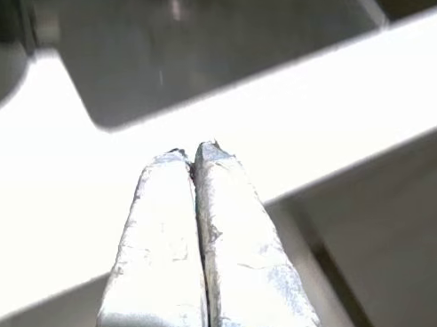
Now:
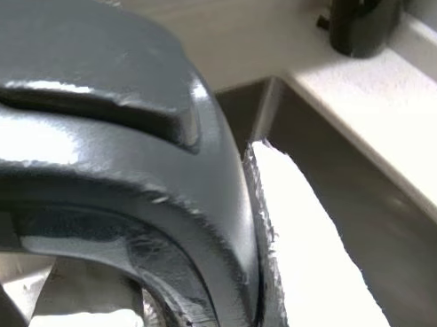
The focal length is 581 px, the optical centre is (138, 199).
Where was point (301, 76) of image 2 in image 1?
out of view
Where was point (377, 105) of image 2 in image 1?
out of view
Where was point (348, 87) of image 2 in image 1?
out of view
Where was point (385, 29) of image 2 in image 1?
out of view
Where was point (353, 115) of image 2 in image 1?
out of view
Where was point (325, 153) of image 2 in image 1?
out of view
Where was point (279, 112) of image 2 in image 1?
out of view
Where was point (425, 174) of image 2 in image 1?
out of view
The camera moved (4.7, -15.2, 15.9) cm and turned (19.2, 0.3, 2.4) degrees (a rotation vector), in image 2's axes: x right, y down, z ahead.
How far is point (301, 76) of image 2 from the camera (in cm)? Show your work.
In image 1: out of view, so can't triangulate
Estimated depth: about 69.6 cm
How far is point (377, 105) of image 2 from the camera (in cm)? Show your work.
In image 1: out of view, so can't triangulate
Estimated depth: about 68.2 cm
